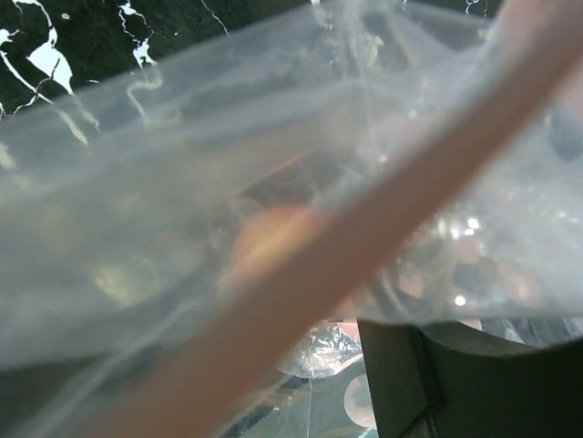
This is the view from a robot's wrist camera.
- Find the distance between the point at (66, 71) and the point at (63, 28).
a. 7.0 cm b. 1.9 cm c. 3.6 cm
- b. 1.9 cm
- Find the distance between the point at (34, 46) and the point at (20, 149).
a. 7.7 cm b. 5.0 cm
- b. 5.0 cm
- Find the distance between the point at (33, 34) and the point at (61, 71).
a. 1.8 cm b. 3.3 cm
- a. 1.8 cm
- How far does the point at (66, 71) lie from the point of view of this shot?
a. 17.3 cm b. 8.9 cm c. 4.5 cm
- a. 17.3 cm
- Check: the point at (63, 28) nearer than 40 cm to camera?
a. Yes b. No
- a. Yes
- Guess how far the point at (20, 149) is from the lens.
a. 17.7 cm b. 29.4 cm c. 10.6 cm d. 6.4 cm
- a. 17.7 cm
